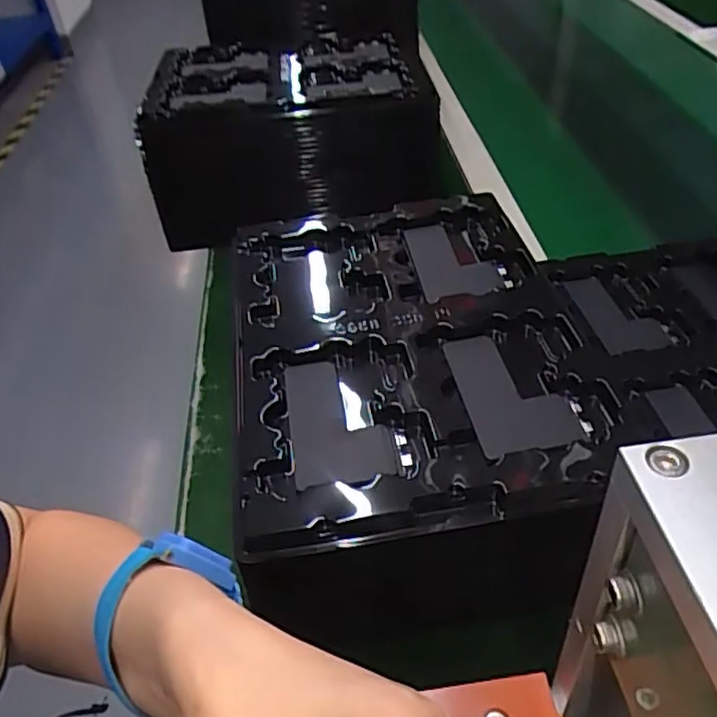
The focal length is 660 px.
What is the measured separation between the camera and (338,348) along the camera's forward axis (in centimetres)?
41.4

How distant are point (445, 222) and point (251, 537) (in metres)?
0.303

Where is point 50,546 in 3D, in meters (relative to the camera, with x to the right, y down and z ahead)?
(-0.165, 0.101, 0.354)

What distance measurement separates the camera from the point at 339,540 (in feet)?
1.033

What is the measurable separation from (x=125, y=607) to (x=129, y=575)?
0.014 m

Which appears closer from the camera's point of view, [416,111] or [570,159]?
[416,111]

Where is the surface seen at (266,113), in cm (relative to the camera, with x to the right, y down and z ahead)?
(-8.9, -23.7, 64.1)

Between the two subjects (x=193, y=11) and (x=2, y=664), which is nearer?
(x=2, y=664)

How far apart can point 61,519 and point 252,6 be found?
0.726 m

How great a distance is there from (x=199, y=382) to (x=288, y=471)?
0.789ft

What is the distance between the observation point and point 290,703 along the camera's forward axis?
0.636ft

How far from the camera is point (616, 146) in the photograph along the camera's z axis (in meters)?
1.490

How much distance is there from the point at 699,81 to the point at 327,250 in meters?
0.793

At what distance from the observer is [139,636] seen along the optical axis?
25.4 centimetres

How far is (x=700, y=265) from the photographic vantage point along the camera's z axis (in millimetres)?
578

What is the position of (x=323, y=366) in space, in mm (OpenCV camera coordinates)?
(-22, 5, 409)

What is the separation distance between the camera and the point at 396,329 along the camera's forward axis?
1.394ft

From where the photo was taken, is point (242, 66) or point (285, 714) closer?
point (285, 714)

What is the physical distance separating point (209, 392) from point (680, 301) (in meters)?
0.388

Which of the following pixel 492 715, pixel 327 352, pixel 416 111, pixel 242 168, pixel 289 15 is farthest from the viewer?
pixel 289 15

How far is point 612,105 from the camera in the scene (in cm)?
134.4

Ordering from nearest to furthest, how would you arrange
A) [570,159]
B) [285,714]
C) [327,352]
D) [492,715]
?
[285,714]
[492,715]
[327,352]
[570,159]

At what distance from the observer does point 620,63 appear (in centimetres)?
112.1
